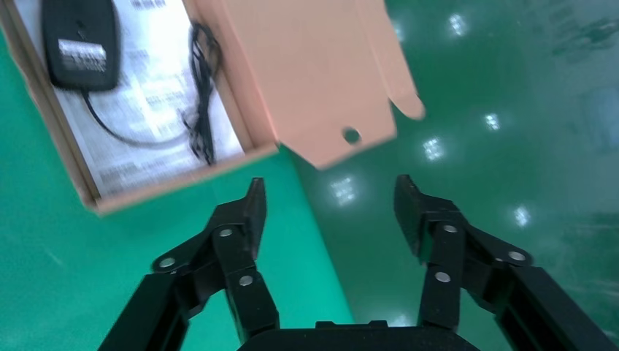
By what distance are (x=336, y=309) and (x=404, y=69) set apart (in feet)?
1.130

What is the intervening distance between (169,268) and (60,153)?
255 millimetres

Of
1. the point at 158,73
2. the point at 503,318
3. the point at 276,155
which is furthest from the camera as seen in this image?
the point at 276,155

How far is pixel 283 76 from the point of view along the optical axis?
36.1 cm

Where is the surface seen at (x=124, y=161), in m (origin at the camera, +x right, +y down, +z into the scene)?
(-0.186, -0.018, 0.314)

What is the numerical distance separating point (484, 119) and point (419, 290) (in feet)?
1.406

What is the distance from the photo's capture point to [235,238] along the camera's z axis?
107 millimetres

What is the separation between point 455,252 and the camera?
101mm

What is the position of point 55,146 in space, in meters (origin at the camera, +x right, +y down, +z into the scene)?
(-0.234, -0.030, 0.288)

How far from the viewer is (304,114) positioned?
37.0 centimetres

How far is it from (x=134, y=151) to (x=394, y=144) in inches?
15.27

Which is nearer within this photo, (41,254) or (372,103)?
(41,254)

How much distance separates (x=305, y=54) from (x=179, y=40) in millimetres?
143

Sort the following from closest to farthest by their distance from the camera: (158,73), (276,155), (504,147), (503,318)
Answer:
(503,318) → (158,73) → (276,155) → (504,147)

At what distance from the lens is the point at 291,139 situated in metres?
0.361

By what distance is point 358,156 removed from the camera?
1.609 feet

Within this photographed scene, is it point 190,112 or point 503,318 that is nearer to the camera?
point 503,318

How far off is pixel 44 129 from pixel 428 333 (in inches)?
13.93

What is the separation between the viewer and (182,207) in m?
0.340

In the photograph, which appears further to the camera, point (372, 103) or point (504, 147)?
point (504, 147)

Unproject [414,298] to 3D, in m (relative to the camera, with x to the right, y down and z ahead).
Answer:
(0.167, 0.193, 0.513)

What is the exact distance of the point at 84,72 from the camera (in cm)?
29.5

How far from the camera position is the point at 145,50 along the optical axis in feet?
1.108
